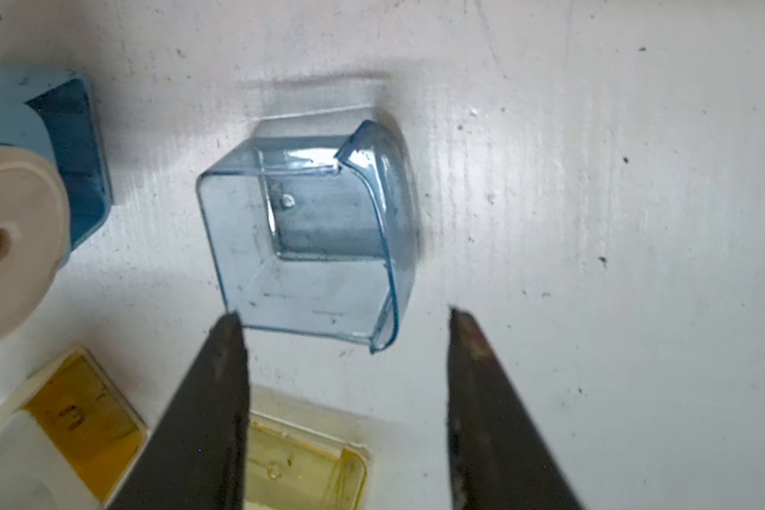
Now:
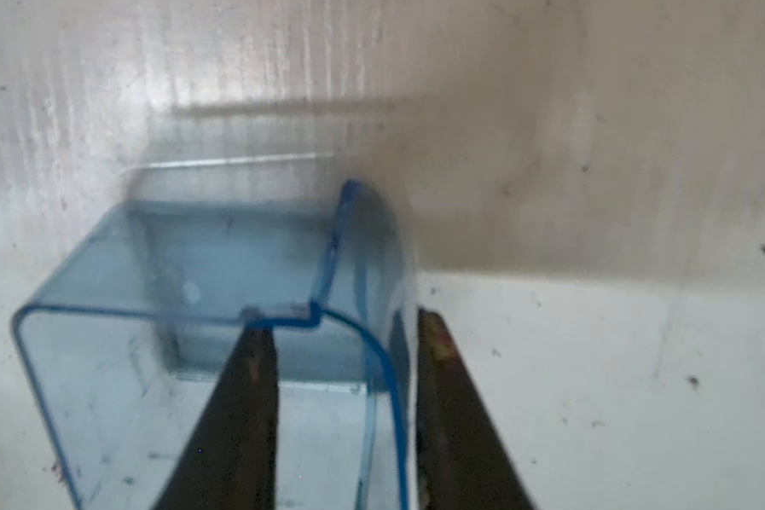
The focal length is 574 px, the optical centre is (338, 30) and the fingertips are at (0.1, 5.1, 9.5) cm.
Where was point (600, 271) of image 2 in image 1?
[526, 179]
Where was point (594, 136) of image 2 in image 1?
[505, 88]
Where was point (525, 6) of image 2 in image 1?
[453, 14]
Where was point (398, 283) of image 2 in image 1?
[399, 184]
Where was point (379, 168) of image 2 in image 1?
[383, 113]
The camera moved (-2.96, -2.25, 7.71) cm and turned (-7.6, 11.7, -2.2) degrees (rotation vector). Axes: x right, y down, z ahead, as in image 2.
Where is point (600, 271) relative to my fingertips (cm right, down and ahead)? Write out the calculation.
In image 1: (526, 179)
Lens distortion: small
Without the rotation = (526, 179) rotated by (7.6, -11.7, 2.2) degrees = (396, 100)
Disparity in x = 396 - 600 = -204 px
Pixels from centre = 396 - 338 = 58 px
Depth = (focal length * move right - pixels from centre * move ahead) / disparity = (574 * (-2.96) - 58 * 7.71) / (-204) = (-1699.04 - 447.18) / (-204) = -2146.22 / (-204) = 10.5 cm
Right of the camera ~ 4.8 cm
Down from the camera ~ 4.1 cm
From the fingertips = (right, down, depth) - fingertips = (4.8, 4.1, 10.5) - (0.1, 5.1, 9.5) = (4.7, -1.0, 1.0) cm
Between the fingers? maybe
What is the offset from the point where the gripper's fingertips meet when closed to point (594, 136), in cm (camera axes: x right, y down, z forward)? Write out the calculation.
In image 1: (505, 88)
Lens distortion: small
Without the rotation = (505, 88) rotated by (7.6, -11.7, 2.2) degrees = (382, 15)
Disparity in x = 382 - 594 = -212 px
Pixels from centre = 382 - 338 = 44 px
Depth = (focal length * move right - pixels from centre * move ahead) / disparity = (574 * (-2.96) - 44 * 7.71) / (-212) = (-1699.04 - 339.24) / (-212) = -2038.28 / (-212) = 9.6 cm
Right of the camera = (x - centre x) * depth / focal length = (594 - 338) * 9.6 / 574 = 4.3 cm
Down from the camera = (y - centre y) * depth / focal length = (136 - 30) * 9.6 / 574 = 1.8 cm
From the fingertips = (right, down, depth) - fingertips = (4.3, 1.8, 9.6) - (0.1, 5.1, 9.5) = (4.2, -3.3, 0.1) cm
Between the fingers? no
